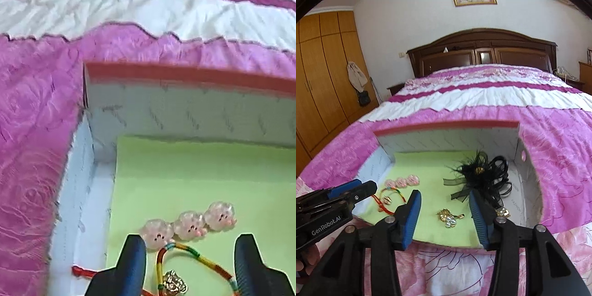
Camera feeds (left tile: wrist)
1. Checking: how far is the box at <242, 87> from my camera right now?
20.0 centimeters
2. What's the camera's distance to pixel <244, 209>?
21.5 centimeters
3. What is the distance between the camera and pixel <58, 36>?
43.1 centimeters
4. Find how much deeper pixel <255, 14> is than pixel <126, 152> in this image.
36.4 centimeters
5. Give me the direct distance from the box at <242, 87> to pixel <255, 14>.
49.6 centimeters
6. From where this photo was taken, how far away is pixel <210, 261>?
18.4 centimeters
7. How much distance lies between pixel <244, 209> and pixel <60, 123>, point to point?
16.4 centimeters
8. So how far away from us is pixel <64, 92> in this picture?
29.7 centimeters
